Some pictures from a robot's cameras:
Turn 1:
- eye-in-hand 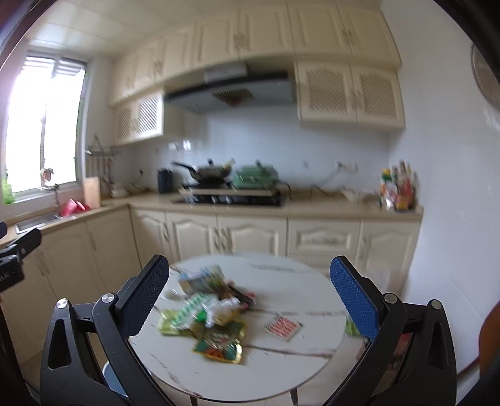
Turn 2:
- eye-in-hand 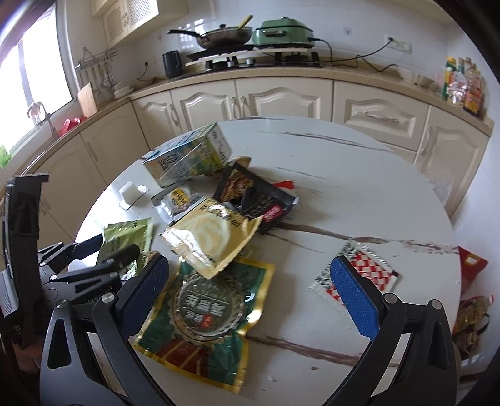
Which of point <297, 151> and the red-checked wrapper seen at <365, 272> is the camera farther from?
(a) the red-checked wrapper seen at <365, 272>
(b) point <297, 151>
(b)
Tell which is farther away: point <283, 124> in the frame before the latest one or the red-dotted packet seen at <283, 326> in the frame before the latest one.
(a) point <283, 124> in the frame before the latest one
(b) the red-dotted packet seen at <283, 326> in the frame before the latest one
(a)
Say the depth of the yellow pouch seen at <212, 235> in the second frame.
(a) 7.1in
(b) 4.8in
(a)
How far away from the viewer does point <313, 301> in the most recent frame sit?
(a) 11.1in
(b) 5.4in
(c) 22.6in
(b)
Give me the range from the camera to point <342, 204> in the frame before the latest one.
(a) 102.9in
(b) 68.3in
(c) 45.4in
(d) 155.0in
(c)
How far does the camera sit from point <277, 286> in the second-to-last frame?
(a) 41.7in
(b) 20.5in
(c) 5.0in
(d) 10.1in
(b)
